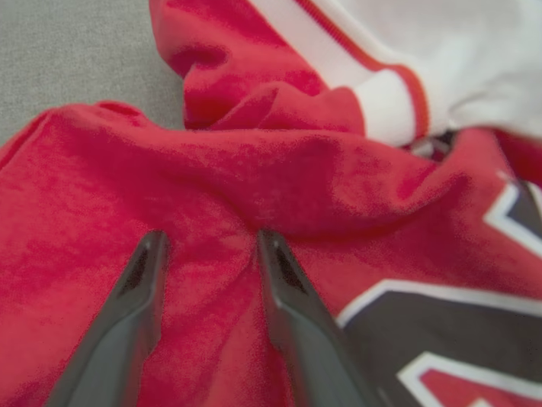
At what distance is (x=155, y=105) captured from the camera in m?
0.179

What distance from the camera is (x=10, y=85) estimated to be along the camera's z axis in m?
0.181

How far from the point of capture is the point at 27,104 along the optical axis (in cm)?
17.3

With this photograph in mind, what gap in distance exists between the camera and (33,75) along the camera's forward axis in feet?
0.613

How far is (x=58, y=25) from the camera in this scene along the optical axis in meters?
0.218
